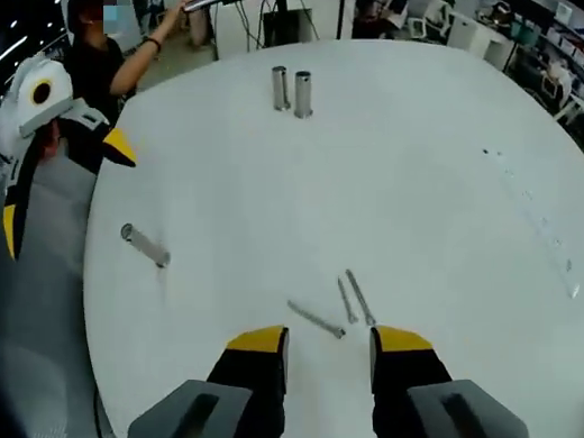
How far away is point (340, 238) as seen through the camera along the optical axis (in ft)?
0.685

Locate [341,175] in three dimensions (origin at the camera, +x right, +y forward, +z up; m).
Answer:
(0.052, 0.246, 0.046)

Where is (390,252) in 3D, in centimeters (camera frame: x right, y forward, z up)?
(8.7, 19.7, -2.9)

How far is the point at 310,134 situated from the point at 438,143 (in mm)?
175

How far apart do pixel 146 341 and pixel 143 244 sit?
0.303ft

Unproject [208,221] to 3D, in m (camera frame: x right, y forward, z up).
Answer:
(-0.084, 0.230, -0.003)

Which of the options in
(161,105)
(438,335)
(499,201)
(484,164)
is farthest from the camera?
(161,105)

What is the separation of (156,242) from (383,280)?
22.6 cm

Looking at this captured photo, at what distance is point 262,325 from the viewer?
176 mm

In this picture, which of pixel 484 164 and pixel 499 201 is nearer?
pixel 499 201

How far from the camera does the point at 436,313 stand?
16.3cm

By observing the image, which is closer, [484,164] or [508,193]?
[508,193]

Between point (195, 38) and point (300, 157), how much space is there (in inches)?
140.13

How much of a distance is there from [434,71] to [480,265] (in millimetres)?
470

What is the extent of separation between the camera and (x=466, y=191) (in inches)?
8.83

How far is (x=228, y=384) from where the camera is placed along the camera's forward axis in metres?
0.066

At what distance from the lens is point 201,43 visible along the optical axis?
8.220 ft

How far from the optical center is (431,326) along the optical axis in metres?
0.158

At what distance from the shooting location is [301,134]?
0.285 metres

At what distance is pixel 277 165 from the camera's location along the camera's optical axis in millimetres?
260

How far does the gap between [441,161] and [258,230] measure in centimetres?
23.5

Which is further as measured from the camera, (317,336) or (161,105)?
(161,105)

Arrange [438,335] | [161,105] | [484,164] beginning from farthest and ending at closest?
[161,105], [484,164], [438,335]
